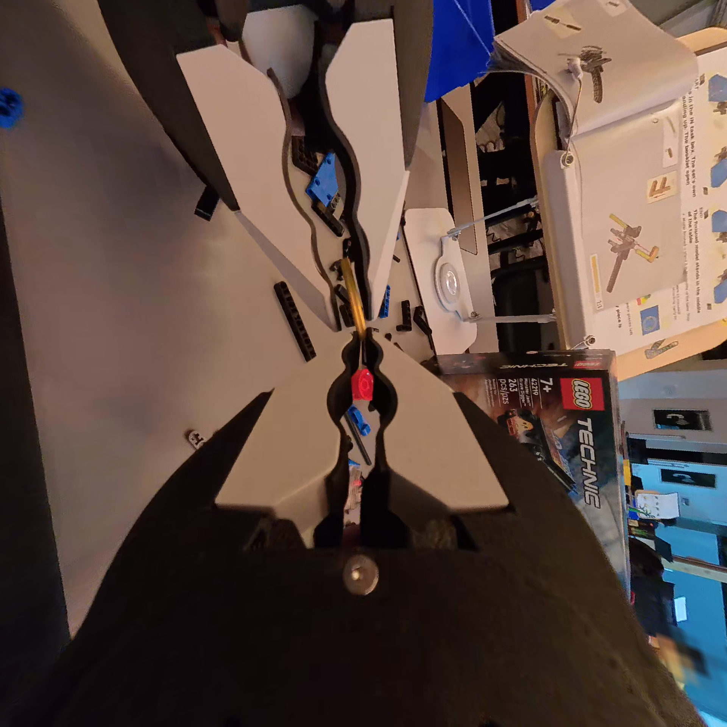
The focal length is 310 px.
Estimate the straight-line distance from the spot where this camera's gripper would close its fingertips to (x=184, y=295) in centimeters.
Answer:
12.6

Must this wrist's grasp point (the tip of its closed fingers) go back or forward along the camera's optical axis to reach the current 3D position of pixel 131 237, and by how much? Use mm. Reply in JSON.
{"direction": "forward", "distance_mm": 24}

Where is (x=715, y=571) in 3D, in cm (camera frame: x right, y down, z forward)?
(537.7, 318.1, 465.5)

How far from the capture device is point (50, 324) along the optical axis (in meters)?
0.148

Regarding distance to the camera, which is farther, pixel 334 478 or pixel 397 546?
pixel 397 546

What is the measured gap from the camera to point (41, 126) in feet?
0.497

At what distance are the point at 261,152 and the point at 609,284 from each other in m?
0.396

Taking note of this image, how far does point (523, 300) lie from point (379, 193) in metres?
1.474

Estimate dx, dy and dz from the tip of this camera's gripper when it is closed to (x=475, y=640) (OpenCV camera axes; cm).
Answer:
(1.5, 5.4, -11.0)

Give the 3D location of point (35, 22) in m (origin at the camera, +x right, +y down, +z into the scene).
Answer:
(-0.164, -0.170, 0.152)

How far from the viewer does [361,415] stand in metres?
0.304

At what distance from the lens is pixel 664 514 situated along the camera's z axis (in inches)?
139.83

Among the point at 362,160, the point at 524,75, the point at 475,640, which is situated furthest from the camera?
the point at 524,75

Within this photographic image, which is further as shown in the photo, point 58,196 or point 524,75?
point 524,75

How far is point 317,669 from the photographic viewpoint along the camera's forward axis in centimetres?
4.0

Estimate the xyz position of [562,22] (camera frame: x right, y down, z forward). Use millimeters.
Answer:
(216, -369, 330)

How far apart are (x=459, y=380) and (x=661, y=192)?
29.5cm

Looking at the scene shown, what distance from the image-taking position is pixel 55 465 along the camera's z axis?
0.146 meters

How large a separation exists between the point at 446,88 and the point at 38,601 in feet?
2.145

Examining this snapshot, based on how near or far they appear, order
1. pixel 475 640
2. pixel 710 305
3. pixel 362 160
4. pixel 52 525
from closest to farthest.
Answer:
pixel 475 640
pixel 362 160
pixel 52 525
pixel 710 305

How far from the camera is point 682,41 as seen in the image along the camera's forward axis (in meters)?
0.301

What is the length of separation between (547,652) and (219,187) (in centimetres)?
13.9

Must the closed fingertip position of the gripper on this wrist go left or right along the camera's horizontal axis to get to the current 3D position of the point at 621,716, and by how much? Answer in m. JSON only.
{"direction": "right", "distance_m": 0.031}

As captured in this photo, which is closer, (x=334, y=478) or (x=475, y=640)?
(x=475, y=640)

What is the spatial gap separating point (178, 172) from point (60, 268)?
0.309ft

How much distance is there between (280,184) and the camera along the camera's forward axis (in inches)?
4.26

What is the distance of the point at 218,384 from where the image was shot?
0.207 m
